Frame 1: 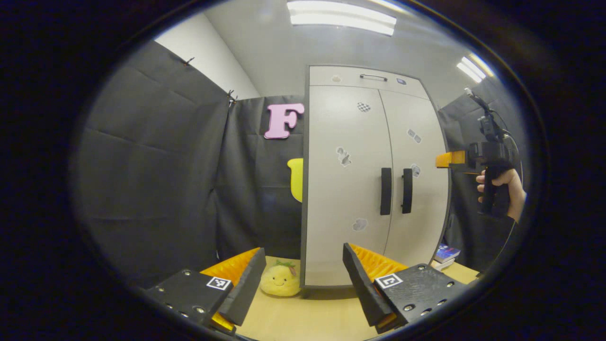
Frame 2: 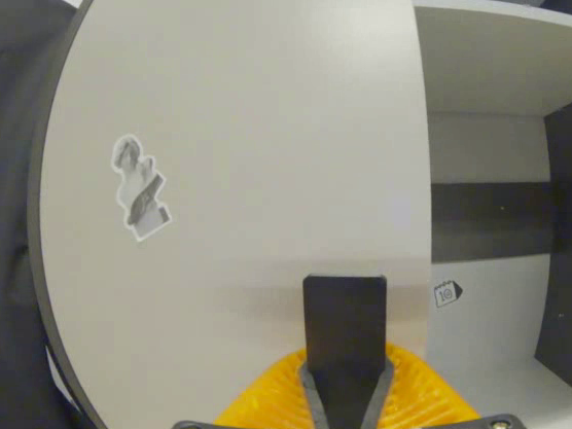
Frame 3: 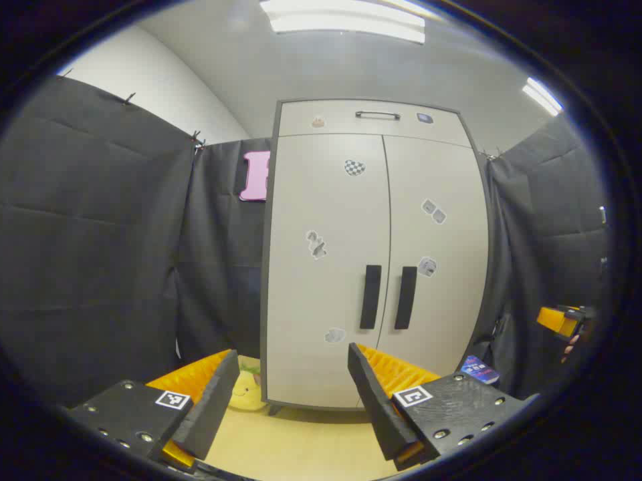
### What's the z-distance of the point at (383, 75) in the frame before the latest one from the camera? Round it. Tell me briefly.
Approximately 13 cm.

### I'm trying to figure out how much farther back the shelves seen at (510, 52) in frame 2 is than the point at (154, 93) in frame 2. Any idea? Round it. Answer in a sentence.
The gap is 3 cm.

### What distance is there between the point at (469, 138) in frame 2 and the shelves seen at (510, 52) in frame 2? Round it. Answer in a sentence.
It's about 20 cm.

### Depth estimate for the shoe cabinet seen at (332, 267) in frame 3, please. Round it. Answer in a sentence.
I'd estimate 43 cm.

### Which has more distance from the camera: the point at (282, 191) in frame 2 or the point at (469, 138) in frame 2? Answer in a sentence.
The point at (469, 138) in frame 2 is the farther one.

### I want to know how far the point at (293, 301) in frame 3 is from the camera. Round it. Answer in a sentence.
It's roughly 43 cm from the lens.

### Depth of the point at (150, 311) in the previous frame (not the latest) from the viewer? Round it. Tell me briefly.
Maybe 17 cm.

